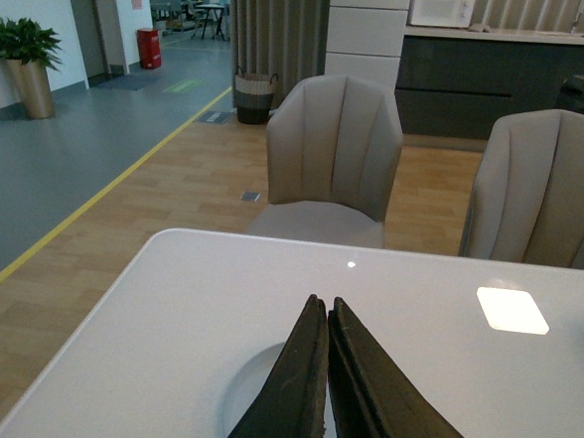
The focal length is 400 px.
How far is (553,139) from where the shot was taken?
108.9 cm

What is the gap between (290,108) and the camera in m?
1.233

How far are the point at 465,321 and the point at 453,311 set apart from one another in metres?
0.024

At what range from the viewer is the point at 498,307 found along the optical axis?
2.076 feet

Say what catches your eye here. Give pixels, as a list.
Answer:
- plate (255, 383)

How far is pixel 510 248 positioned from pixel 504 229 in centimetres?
7.8

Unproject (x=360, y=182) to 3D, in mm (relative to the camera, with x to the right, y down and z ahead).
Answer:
(226, -122, 1323)

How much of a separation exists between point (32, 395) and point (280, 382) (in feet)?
1.753

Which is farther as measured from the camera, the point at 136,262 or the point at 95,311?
the point at 136,262

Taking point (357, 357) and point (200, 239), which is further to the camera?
point (200, 239)

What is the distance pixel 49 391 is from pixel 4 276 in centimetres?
155.9

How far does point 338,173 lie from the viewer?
1329mm

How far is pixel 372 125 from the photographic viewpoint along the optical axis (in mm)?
1231

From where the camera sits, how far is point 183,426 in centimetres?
43.3

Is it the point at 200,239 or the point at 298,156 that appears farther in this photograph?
the point at 298,156

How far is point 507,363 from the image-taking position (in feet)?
1.752

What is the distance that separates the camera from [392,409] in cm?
6.4

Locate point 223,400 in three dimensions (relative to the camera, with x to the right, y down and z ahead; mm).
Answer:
(-80, 214, 460)
